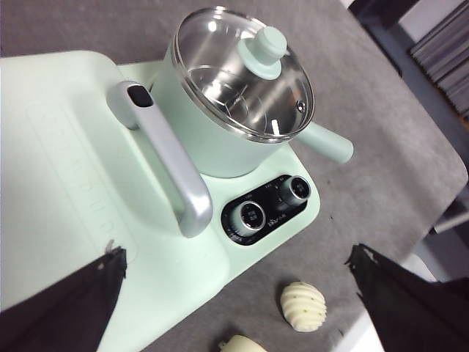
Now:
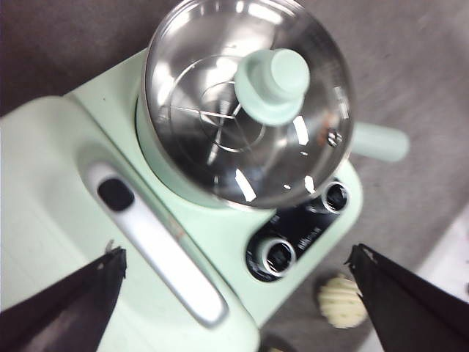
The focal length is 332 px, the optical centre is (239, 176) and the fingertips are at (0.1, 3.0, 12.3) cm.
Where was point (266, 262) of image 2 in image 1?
[240, 217]
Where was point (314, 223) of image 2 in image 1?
[280, 210]
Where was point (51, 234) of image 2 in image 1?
[73, 128]
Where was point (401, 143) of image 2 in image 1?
[346, 146]
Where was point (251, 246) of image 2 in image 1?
[227, 209]
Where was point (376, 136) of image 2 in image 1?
[326, 136]
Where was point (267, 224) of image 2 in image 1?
[241, 197]
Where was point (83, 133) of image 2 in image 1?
[114, 77]
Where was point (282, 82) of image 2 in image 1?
[272, 39]
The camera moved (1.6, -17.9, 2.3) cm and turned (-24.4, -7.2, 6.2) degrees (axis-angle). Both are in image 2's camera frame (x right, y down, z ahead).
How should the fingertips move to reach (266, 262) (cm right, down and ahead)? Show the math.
In image 1: (240, 217)
Lens distortion: small
Corrected for the turn = (240, 217) rotated by (24.4, 7.2, -6.2) degrees = (280, 69)
Shift in y = 69 - 262 = -193 px
Pixels from centre = 69 - 176 = -107 px
Depth = (focal length * move down - pixels from centre * move ahead) / shift = (332 * (-17.9) - (-107) * 2.3) / (-193) = (-5942.8 - (-246.1)) / (-193) = -5696.7 / (-193) = 29.5 cm
Right of the camera = (x - centre x) * depth / focal length = (266 - 239) * 29.5 / 332 = 2.4 cm
Down from the camera = (y - centre y) * depth / focal length = (262 - 176) * 29.5 / 332 = 7.6 cm
Offset = (right, down, depth) - fingertips = (2.4, 7.6, 29.5) - (0.1, 3.0, 12.3) = (2.3, 4.6, 17.2) cm
Would the fingertips close on that exact spot? no
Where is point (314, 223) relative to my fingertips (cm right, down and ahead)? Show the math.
In image 1: (280, 210)
Lens distortion: small
Corrected for the turn = (280, 210) rotated by (24.4, 7.2, -6.2) degrees = (323, 56)
Shift in y = 56 - 223 = -167 px
Pixels from centre = 56 - 176 = -120 px
Depth = (focal length * move down - pixels from centre * move ahead) / shift = (332 * (-17.9) - (-120) * 2.3) / (-167) = (-5942.8 - (-276)) / (-167) = -5666.8 / (-167) = 33.9 cm
Right of the camera: about 7.5 cm
Down from the camera: about 4.8 cm
Offset = (right, down, depth) - fingertips = (7.5, 4.8, 33.9) - (0.1, 3.0, 12.3) = (7.4, 1.8, 21.6) cm
Would the fingertips close on that exact spot? no
